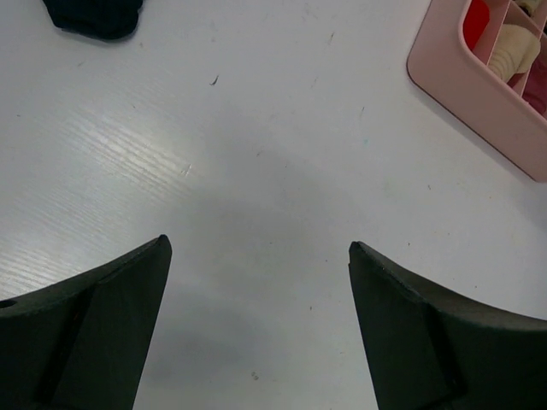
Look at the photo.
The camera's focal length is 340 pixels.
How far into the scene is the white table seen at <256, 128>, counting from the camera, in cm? Its depth is about 32.6 centimeters.
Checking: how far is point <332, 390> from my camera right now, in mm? Around 344 millimeters.
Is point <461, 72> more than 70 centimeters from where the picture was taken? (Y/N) N.
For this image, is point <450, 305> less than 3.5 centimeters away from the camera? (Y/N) N.
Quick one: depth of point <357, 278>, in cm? Close to 13.7 centimeters.
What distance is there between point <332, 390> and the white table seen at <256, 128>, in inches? approx 11.0 inches
